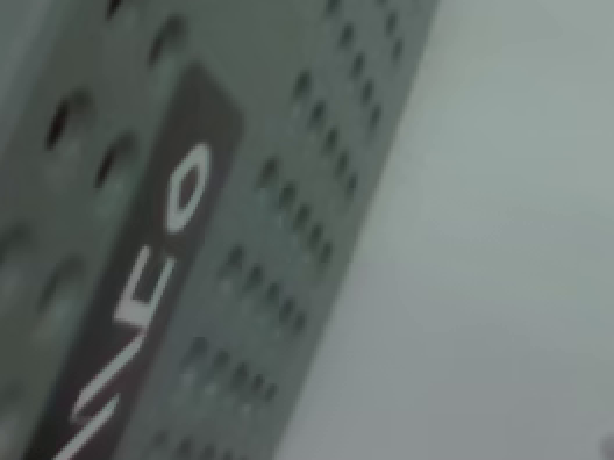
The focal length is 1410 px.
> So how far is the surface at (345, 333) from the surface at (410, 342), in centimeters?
1.1 cm
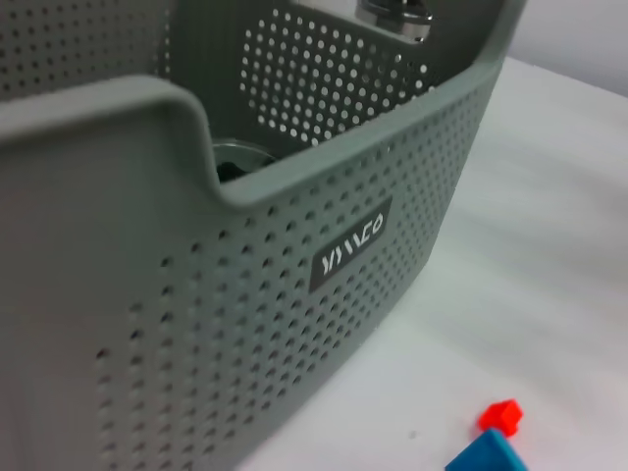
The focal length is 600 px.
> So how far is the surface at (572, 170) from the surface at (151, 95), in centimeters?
54.3 cm
